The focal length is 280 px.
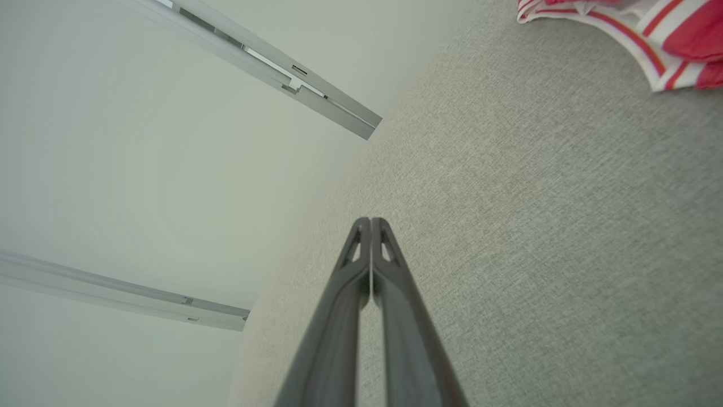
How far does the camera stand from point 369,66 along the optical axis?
0.639m

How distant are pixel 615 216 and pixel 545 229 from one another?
31mm

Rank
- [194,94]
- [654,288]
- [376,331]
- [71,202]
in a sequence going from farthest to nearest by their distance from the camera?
[71,202]
[194,94]
[376,331]
[654,288]

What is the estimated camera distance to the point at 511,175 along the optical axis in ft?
0.594

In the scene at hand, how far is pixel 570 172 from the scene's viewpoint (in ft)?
0.497

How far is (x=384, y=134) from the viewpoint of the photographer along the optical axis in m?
0.381

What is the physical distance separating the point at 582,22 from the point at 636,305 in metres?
0.178

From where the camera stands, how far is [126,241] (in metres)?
0.915

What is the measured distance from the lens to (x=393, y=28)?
59.3 cm

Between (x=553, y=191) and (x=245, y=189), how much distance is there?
0.810 metres

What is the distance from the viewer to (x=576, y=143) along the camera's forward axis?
15.4 centimetres

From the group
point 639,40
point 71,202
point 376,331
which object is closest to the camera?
point 639,40

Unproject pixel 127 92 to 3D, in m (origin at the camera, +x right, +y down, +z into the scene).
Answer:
(-0.546, -0.258, 0.631)

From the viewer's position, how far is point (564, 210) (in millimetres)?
148

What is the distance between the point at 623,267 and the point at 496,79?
16.9 centimetres

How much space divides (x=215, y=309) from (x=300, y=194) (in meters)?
0.686

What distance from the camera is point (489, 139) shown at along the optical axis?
0.684 ft

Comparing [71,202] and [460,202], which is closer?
[460,202]

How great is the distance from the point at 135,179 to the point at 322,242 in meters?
0.702

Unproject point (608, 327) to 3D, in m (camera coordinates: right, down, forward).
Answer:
(0.106, 0.054, 0.117)

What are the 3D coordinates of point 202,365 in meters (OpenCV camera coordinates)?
(-0.567, 0.580, 0.982)

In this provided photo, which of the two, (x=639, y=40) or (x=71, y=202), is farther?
(x=71, y=202)

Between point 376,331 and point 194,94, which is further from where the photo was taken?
point 194,94
